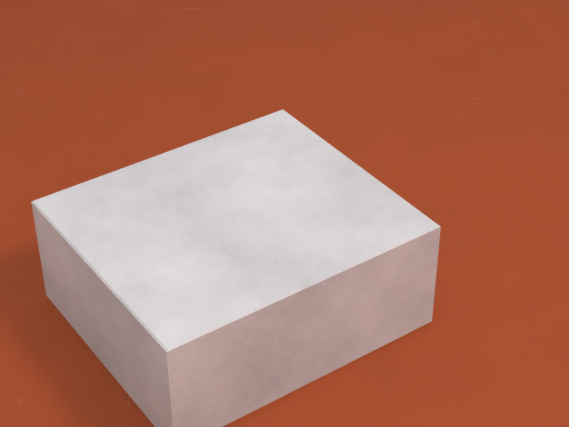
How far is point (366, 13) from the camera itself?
2.536 ft

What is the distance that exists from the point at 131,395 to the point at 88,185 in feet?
0.316

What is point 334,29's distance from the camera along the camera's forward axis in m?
0.755

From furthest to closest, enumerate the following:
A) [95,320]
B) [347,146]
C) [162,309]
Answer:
[347,146], [95,320], [162,309]

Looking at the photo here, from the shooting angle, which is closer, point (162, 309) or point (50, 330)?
point (162, 309)

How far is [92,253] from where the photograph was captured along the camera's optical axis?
0.479 metres

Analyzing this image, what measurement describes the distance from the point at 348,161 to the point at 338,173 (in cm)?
1.1

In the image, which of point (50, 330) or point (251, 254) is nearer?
point (251, 254)

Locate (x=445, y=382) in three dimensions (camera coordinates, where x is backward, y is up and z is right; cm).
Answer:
(-49.6, -7.2, 6.8)

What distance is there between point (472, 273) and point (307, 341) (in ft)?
0.367

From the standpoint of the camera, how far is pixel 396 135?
25.69 inches

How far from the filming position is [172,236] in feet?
1.604

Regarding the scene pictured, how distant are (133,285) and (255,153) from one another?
4.14 inches

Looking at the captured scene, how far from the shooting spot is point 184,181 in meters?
0.521

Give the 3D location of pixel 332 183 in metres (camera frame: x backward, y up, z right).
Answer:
(-0.519, 0.013, 0.021)

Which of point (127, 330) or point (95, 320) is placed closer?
point (127, 330)

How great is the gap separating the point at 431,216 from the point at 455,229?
0.050ft

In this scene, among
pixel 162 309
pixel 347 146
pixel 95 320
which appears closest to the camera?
pixel 162 309

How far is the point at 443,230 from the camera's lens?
58.2cm

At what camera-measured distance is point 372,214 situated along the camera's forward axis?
501 millimetres

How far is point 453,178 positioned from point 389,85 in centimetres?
10.1

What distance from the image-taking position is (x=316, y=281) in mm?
465

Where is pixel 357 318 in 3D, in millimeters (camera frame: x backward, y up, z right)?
(-492, -44, 31)
